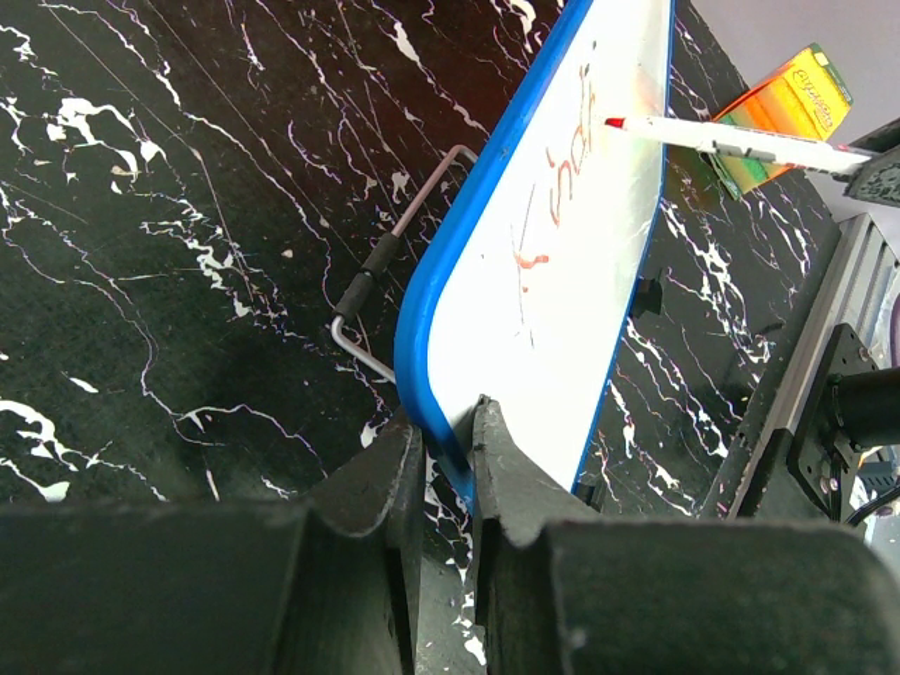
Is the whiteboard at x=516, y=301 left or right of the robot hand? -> I'd say right.
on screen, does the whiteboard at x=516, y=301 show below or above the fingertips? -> The whiteboard at x=516, y=301 appears above the fingertips in the frame.
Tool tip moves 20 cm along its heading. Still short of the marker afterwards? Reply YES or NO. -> NO
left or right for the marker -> Confirmed: right.
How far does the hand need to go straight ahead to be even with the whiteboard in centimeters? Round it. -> Approximately 3 cm.
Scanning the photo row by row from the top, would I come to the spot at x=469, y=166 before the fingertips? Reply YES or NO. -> YES.
